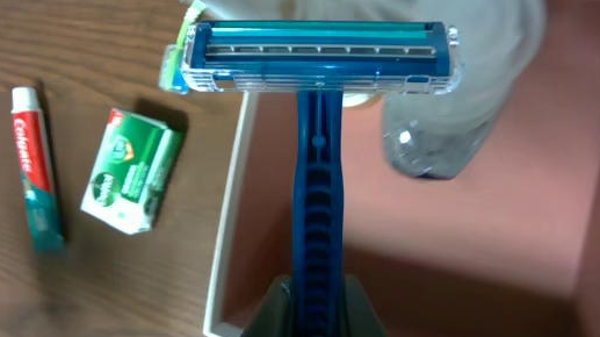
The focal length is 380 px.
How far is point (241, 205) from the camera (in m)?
0.202
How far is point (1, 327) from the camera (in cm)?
35.5
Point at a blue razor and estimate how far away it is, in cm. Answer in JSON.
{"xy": [315, 59], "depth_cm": 6.1}
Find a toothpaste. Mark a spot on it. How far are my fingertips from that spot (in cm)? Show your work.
Where the fingertips would meet: pixel (312, 307), depth: about 9.5 cm
Toothpaste: pixel (29, 130), depth: about 32.7 cm
Forward = object depth - fingertip depth = 32.7 - 9.5 = 23.2 cm
Right of the fingertips: about -24.9 cm
Down from the fingertips: about -6.8 cm
Distance = sqrt(forward^2 + right^2 + down^2) = sqrt(23.2^2 + (-24.9)^2 + (-6.8)^2) = 34.7 cm
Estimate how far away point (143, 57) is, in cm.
31.7
